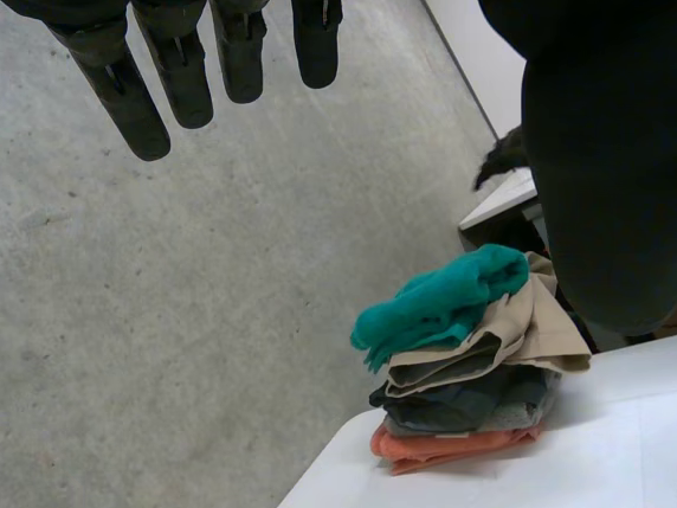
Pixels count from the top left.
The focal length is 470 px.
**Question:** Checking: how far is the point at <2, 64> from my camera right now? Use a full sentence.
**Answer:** In this image, the depth of the point at <2, 64> is roughly 70.3 centimeters.

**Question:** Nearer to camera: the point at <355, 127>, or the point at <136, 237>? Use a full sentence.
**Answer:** When the point at <355, 127> and the point at <136, 237> are compared by distance to the camera, the closer is the point at <136, 237>.

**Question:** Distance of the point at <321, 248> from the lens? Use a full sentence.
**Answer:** Judging by eye, the point at <321, 248> is 110.3 centimeters from the camera.

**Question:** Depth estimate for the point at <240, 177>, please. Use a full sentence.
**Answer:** The estimated depth of the point at <240, 177> from the camera is 99.3 centimeters.

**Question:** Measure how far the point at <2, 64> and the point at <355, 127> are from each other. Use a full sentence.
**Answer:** The Euclidean distance from the point at <2, 64> to the point at <355, 127> measures 94.8 centimeters.

